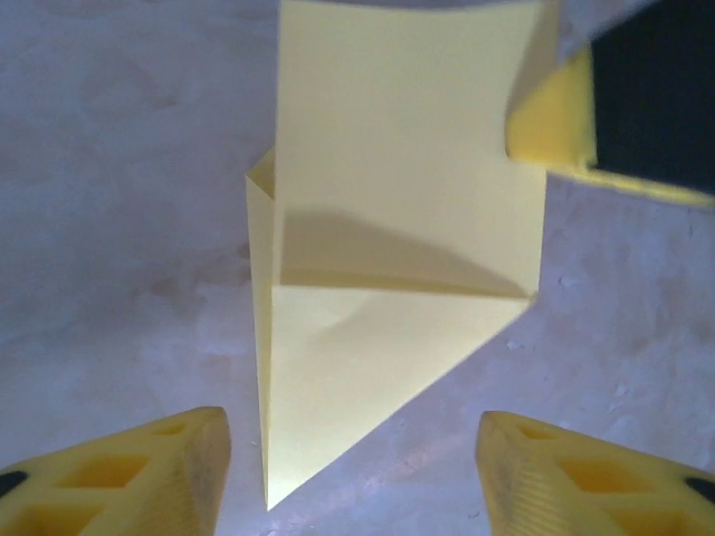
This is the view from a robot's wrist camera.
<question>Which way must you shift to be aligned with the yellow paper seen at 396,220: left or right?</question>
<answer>right</answer>
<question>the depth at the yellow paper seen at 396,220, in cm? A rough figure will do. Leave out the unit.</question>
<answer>16</answer>
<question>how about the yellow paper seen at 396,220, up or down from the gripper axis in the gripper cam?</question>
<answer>up</answer>
